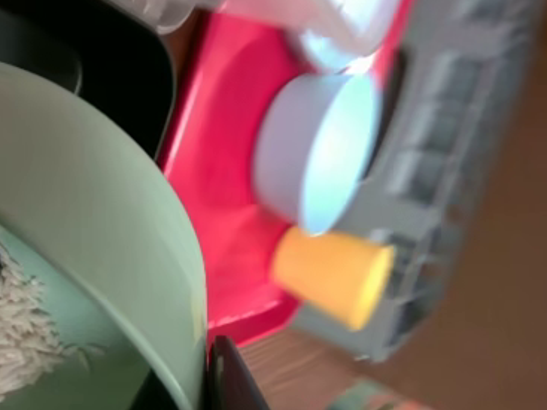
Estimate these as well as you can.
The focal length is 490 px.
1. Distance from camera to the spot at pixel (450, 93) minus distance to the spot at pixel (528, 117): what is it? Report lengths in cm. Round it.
-53 cm.
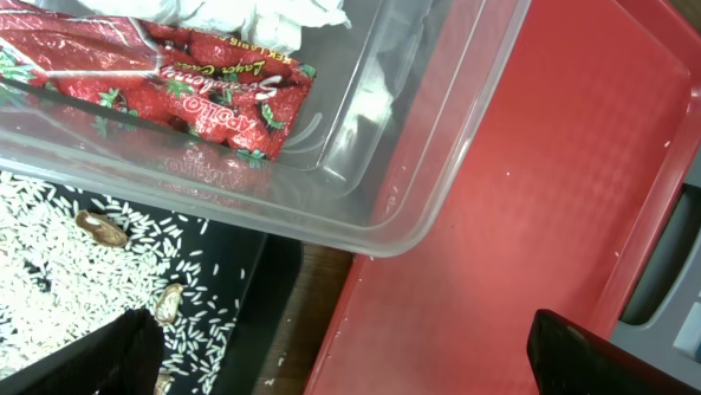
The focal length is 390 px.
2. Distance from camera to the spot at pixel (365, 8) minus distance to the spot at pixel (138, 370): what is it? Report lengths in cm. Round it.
12 cm.
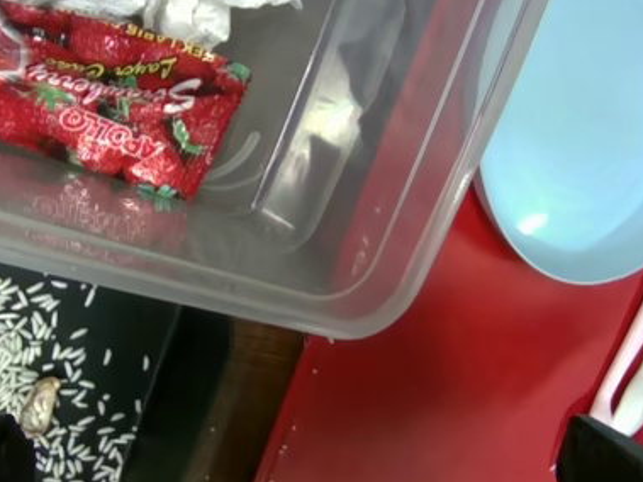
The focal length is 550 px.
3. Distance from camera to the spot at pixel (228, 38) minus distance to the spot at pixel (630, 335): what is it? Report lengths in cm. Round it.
-15 cm.
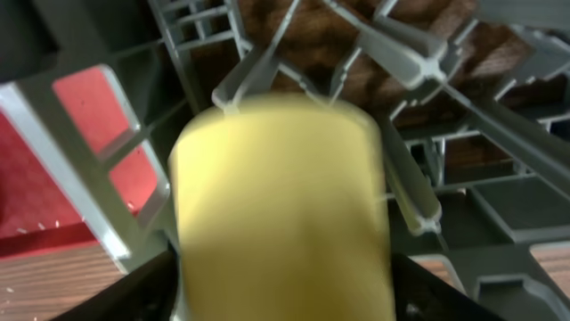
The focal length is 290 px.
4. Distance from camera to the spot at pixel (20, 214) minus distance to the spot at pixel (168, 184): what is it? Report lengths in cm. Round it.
11 cm.
